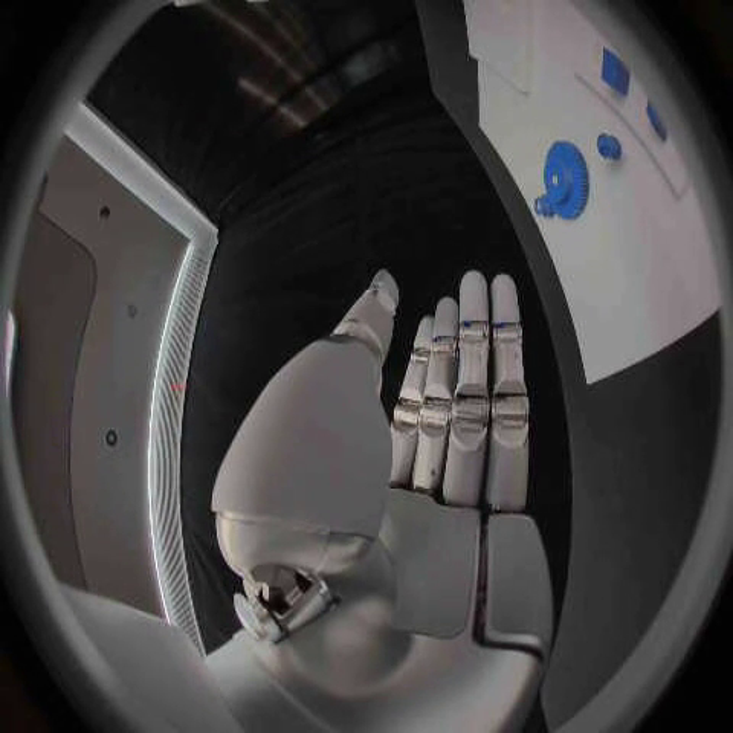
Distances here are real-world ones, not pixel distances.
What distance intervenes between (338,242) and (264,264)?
1.426ft

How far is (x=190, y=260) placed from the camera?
110.5 cm

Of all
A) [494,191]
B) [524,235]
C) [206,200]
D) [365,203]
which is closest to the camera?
[524,235]

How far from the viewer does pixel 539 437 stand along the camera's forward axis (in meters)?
0.40

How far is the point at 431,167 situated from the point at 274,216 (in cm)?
85.5

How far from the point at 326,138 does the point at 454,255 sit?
0.99 metres

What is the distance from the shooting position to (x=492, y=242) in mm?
553

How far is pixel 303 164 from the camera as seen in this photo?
1008 mm

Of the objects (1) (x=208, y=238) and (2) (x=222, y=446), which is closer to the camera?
(2) (x=222, y=446)

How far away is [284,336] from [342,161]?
2.594 ft

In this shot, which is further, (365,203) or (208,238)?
(208,238)

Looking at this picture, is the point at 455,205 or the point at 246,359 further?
the point at 246,359

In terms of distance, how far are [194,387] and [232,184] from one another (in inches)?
44.42

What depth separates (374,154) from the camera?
0.81 meters

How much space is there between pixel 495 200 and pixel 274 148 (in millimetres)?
1248

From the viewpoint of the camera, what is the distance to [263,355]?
81.9 cm

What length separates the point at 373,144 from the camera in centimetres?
82.6

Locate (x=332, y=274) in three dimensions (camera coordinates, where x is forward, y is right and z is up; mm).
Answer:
(753, -144, 284)

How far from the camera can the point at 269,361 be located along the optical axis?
0.80 meters

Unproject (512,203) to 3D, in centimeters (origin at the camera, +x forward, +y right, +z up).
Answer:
(24.1, 22.1, 20.4)

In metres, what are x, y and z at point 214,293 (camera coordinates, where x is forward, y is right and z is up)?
(1.107, -1.017, 0.386)

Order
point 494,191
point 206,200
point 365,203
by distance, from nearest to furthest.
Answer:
point 494,191 → point 365,203 → point 206,200

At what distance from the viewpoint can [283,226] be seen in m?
0.94
